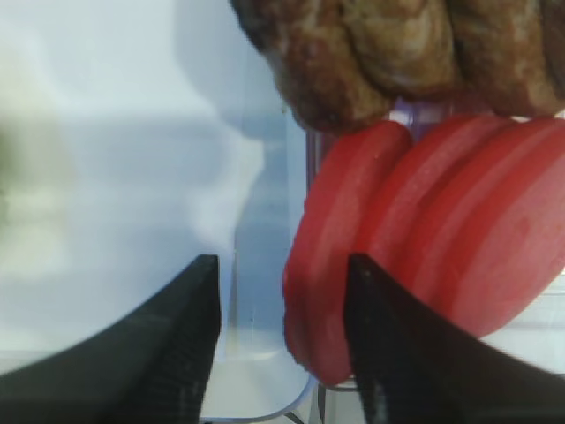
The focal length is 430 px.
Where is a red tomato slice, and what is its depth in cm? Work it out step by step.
Location: (362, 159)
Edge pixels: (306, 365), (368, 129)
Apparent span = √((368 - 306)² + (365 - 129)²) = 244 px
Physical span ≈ 6.5 cm
Distance = focal length × physical span / apparent span = 430 × 6.5 / 244 = 11.5 cm
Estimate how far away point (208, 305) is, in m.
0.105
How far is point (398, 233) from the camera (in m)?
0.118
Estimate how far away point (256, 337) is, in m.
0.195
